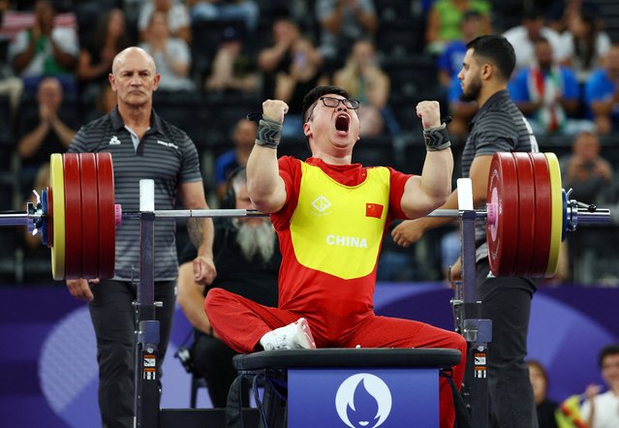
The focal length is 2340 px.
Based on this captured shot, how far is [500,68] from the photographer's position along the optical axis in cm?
1132

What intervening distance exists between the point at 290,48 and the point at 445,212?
10.6 metres

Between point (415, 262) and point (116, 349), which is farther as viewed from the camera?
point (415, 262)

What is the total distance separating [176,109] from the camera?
1939cm

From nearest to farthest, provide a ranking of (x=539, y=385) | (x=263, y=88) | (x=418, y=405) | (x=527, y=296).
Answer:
(x=418, y=405)
(x=527, y=296)
(x=539, y=385)
(x=263, y=88)

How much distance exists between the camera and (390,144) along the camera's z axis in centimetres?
1809

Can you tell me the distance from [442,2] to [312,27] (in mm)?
1280

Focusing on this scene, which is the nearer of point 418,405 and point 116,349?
point 418,405

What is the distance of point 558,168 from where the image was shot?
9.34 meters

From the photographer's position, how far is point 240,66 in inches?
797

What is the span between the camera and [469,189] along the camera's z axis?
9.53m

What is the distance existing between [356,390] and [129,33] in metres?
13.1

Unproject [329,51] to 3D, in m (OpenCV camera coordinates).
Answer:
(0.19, -1.48, 21.41)

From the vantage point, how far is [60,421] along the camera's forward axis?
13953 mm

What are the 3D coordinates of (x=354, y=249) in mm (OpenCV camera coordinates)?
(176, 139, 9227)

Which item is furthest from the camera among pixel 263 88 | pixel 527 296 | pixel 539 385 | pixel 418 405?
pixel 263 88

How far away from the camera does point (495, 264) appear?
9.42 metres

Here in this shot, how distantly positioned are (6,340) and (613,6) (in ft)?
38.6

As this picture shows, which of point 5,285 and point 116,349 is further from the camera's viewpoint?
point 5,285

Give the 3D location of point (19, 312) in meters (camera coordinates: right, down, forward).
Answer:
(-1.75, 0.59, 14.12)

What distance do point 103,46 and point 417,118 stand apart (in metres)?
2.75

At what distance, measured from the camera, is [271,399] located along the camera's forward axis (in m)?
9.05

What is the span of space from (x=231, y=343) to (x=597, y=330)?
241 inches
